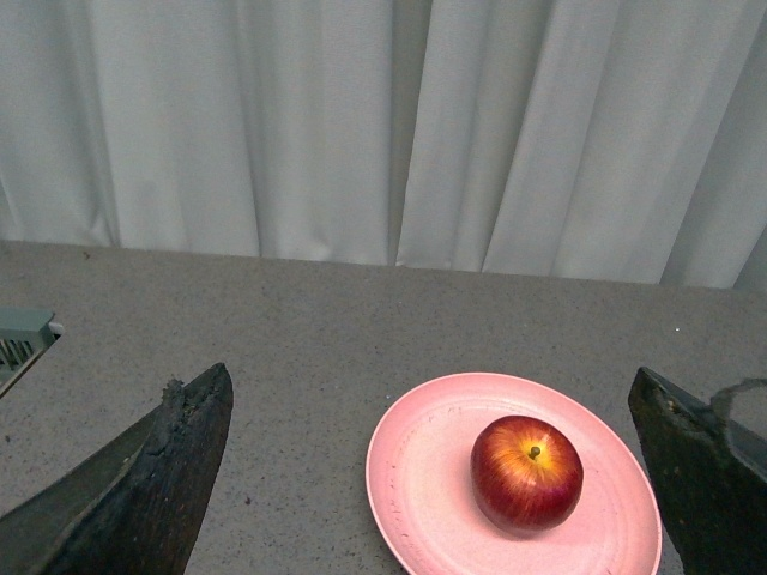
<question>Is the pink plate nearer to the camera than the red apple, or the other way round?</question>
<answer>red apple</answer>
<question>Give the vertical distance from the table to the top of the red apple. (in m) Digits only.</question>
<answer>0.079</answer>
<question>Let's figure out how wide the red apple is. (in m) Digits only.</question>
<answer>0.077</answer>
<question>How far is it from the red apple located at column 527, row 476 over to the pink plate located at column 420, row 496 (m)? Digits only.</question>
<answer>0.096</answer>
